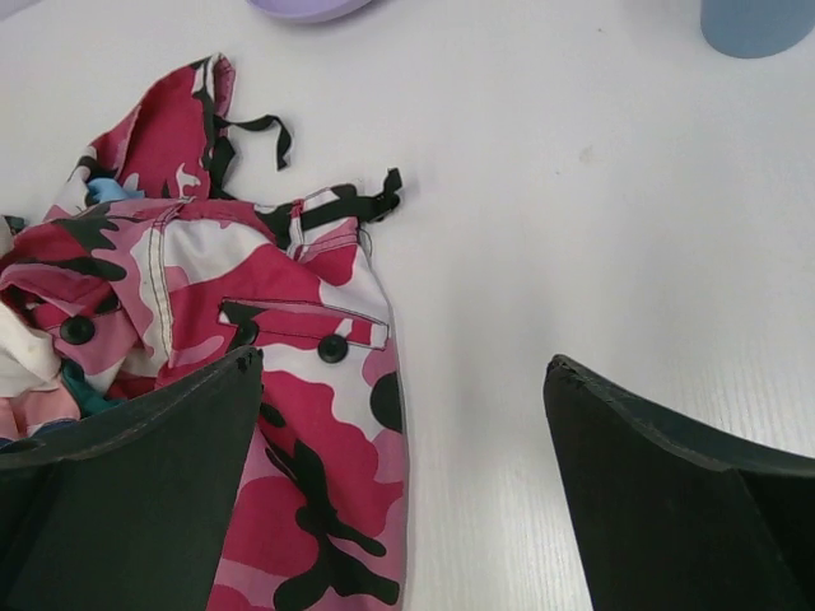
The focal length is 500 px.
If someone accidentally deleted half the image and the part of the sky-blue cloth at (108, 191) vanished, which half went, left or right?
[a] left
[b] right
a
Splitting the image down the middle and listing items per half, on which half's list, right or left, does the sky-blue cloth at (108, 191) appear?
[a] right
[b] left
b
